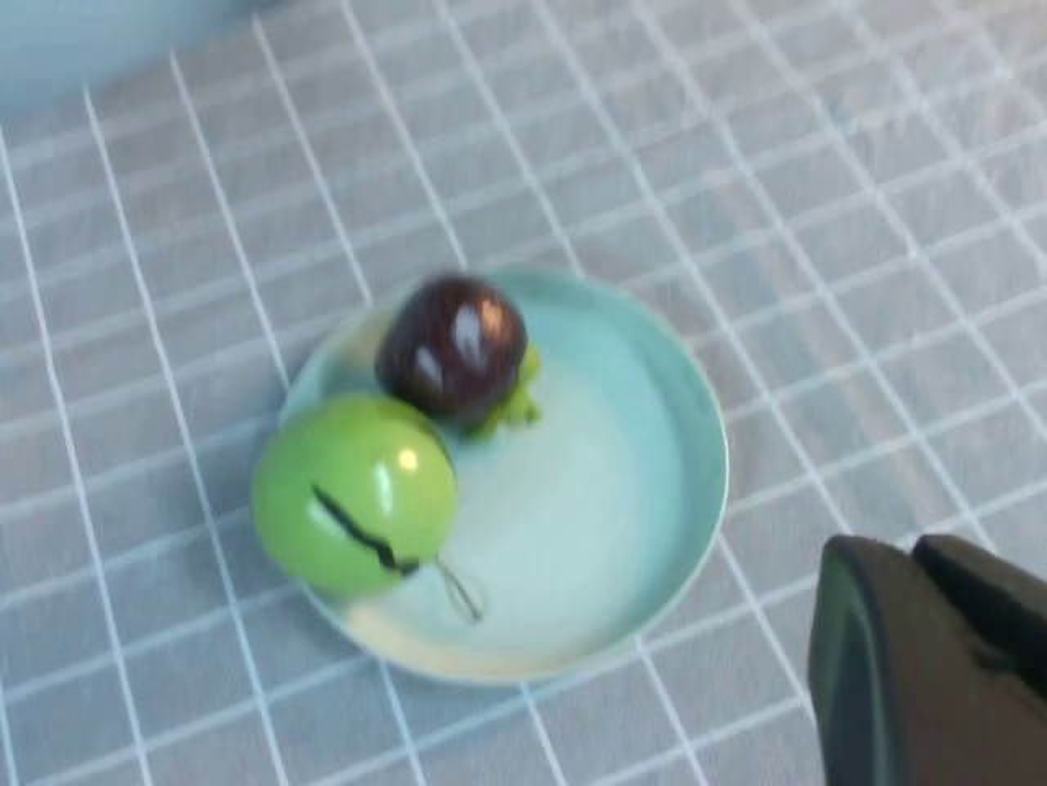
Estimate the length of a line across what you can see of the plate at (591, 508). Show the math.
Real size ~ 18.5 cm
Edges: (451, 681), (652, 315)
Size in the image = sqrt((652 - 451)**2 + (681 - 315)**2) = 418 px
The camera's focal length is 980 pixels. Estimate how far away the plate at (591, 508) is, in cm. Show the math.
Depth = focal length * real size / size in the image = 980 * 18.5 / 418 = 43.4 cm
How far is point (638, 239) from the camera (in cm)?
49.3
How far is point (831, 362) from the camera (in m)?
0.454
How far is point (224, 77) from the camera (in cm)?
56.7
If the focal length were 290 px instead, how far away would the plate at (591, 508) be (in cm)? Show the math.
Depth = focal length * real size / size in the image = 290 * 18.5 / 418 = 12.8 cm
